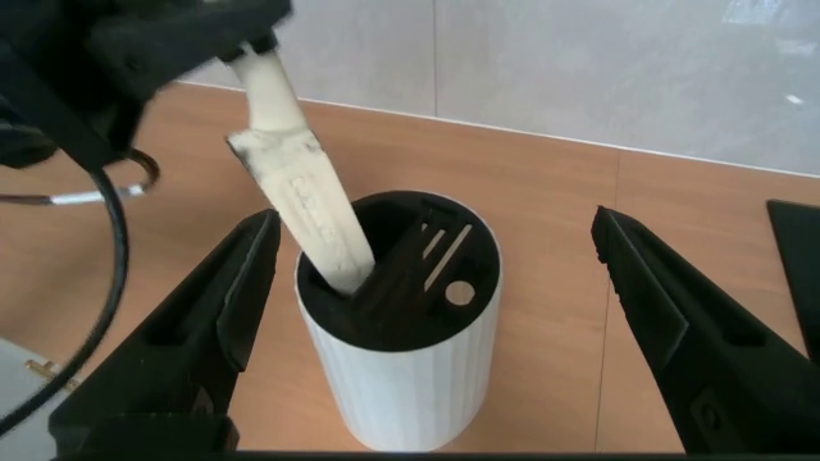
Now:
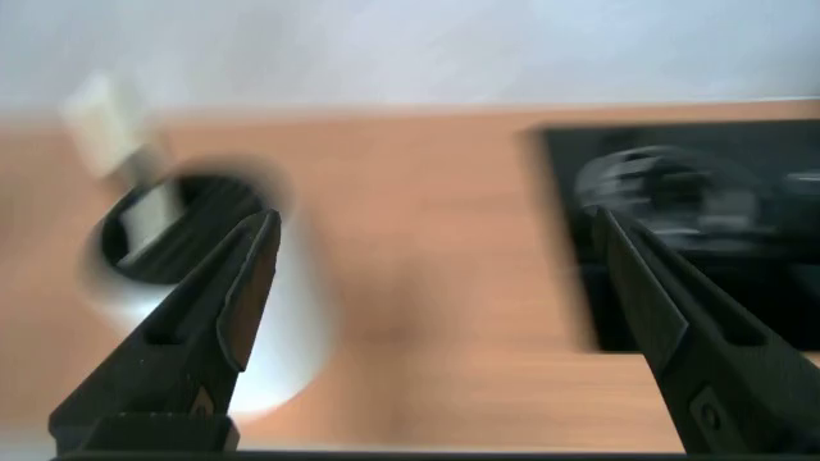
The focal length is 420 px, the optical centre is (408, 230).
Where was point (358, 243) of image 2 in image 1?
[559, 292]
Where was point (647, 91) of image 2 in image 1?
out of view
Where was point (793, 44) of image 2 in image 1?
out of view
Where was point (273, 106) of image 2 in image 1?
[479, 101]
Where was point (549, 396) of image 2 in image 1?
out of view
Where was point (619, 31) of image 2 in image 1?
out of view
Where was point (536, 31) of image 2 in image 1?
out of view
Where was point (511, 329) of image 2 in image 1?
out of view
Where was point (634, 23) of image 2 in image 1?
out of view
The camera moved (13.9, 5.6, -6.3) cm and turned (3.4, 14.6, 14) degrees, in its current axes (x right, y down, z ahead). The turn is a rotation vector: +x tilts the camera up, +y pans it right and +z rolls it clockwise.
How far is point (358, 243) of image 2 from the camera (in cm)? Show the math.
In image 1: (559, 292)
Lens distortion: small
Corrected for the turn = (559, 292) rotated by (-3.4, -14.6, -14) degrees = (460, 289)
Shift in x = 460 - 358 = 102 px
Pixels from centre = 460 - 408 = 52 px
Depth = (focal length × move right - pixels from centre × move ahead) / shift = (420 × 13.9 - 52 × (-6.3)) / 102 = (5838 - (-327.6)) / 102 = 6165.6 / 102 = 60.4 cm
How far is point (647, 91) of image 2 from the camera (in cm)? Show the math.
In image 1: out of view, so can't triangulate
Estimated depth ≈ 72.6 cm
